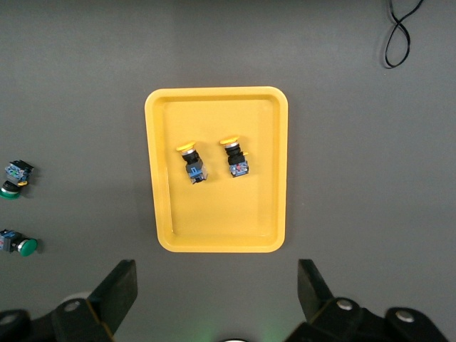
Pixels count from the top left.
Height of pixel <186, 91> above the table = 2.8 cm
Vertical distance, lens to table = 54.7 cm
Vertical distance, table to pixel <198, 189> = 0.0 cm
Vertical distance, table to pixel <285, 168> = 2.5 cm
